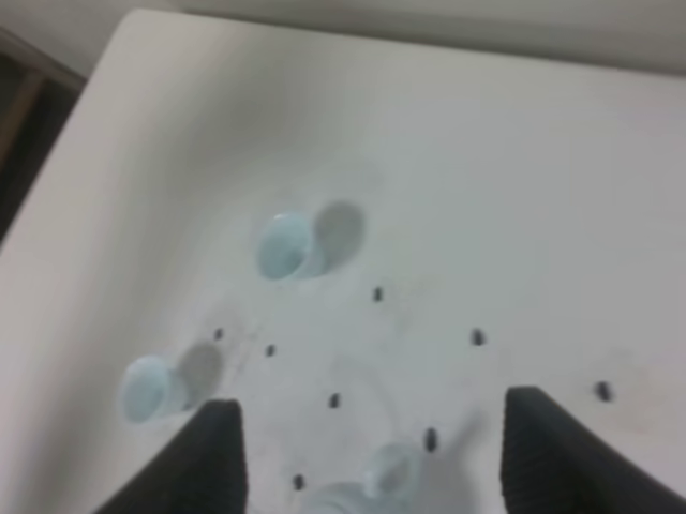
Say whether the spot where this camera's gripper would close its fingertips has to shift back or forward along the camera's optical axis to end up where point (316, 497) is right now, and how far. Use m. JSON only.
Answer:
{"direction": "forward", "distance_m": 0.266}

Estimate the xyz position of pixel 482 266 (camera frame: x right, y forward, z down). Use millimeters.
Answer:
(92, 437, 5)

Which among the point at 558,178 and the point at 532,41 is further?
the point at 532,41

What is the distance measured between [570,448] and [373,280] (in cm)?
39.0

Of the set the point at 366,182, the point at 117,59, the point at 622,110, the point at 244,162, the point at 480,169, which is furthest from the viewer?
the point at 117,59

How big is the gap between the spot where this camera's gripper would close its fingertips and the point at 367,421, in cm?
34.1

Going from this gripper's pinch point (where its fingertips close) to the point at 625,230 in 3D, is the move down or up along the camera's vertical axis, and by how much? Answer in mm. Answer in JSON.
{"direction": "up", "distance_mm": 47}

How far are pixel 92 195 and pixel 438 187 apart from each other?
16.94 inches

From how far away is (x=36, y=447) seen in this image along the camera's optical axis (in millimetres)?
646

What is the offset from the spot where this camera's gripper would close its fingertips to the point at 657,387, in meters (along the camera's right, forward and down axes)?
(0.167, 0.238, 0.040)

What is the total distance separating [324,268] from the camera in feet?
1.666

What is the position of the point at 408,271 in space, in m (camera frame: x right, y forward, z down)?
(0.045, 0.468, 0.009)

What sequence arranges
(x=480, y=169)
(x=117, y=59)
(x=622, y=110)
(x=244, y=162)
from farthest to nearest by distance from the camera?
(x=117, y=59) → (x=244, y=162) → (x=480, y=169) → (x=622, y=110)

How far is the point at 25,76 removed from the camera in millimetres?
1680

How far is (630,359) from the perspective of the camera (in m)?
0.370

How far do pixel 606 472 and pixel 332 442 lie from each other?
39.0 cm

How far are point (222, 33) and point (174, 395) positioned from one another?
1.248ft

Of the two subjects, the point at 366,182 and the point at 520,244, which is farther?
the point at 366,182

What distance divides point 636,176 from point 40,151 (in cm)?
168.3

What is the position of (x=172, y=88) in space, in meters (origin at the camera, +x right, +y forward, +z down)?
(-0.186, 0.705, -0.183)

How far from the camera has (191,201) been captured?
0.629 m

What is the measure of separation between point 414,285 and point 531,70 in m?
0.172

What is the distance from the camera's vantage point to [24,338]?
28.24 inches

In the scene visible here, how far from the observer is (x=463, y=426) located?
16.19 inches

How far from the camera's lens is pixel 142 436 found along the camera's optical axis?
0.568m

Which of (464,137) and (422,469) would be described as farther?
(464,137)

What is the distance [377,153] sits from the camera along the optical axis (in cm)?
51.6
